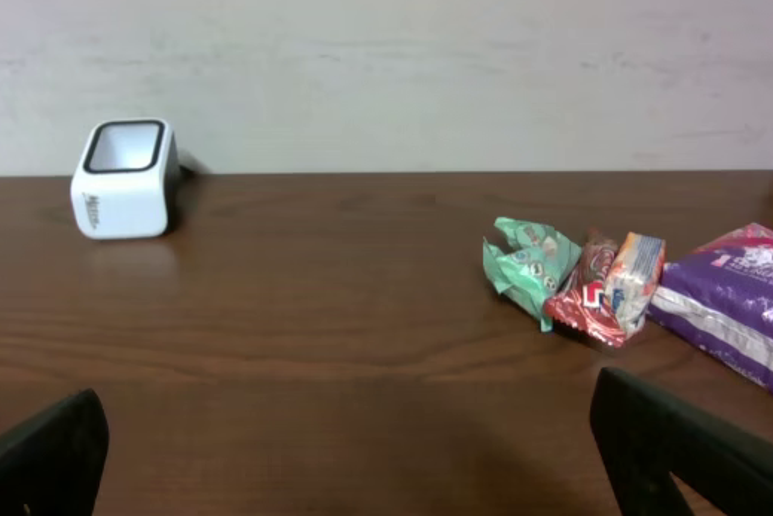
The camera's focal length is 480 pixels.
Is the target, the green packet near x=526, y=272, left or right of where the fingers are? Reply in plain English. In the photo, the green packet near x=526, y=272 is found to the right of the gripper.
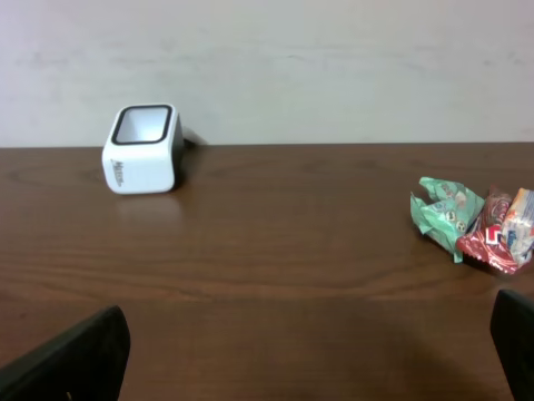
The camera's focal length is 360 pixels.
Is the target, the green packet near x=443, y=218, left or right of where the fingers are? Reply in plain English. In the photo, the green packet near x=443, y=218 is found to the right of the gripper.
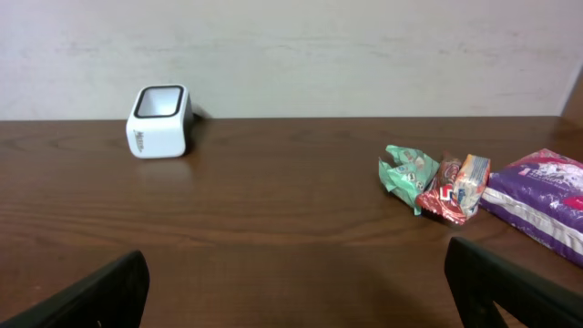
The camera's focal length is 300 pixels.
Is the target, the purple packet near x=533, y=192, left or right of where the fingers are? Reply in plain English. In the photo, the purple packet near x=533, y=192 is found to the right of the gripper.
